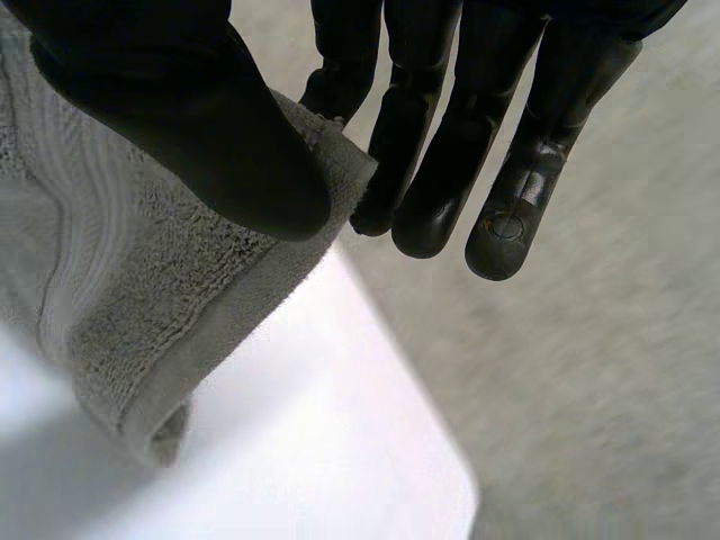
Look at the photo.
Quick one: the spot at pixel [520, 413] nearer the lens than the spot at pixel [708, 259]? No
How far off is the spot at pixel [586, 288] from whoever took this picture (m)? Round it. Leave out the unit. 0.62
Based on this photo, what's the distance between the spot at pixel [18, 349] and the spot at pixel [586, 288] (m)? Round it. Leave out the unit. 0.64
